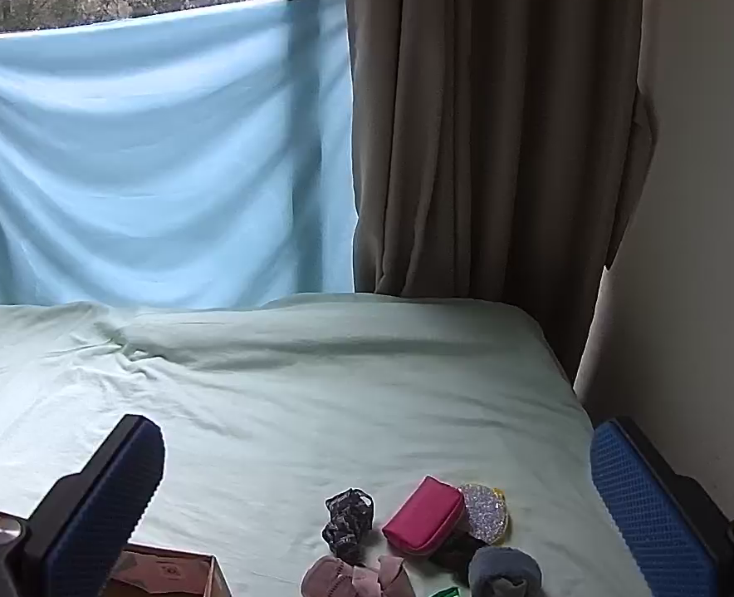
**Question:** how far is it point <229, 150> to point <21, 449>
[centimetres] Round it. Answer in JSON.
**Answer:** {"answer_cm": 75}

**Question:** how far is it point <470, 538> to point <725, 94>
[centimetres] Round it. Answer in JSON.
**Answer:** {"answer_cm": 71}

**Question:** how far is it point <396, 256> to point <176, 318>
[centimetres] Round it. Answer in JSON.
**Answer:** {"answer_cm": 44}

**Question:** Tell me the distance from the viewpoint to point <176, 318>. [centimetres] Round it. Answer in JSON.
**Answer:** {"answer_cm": 94}

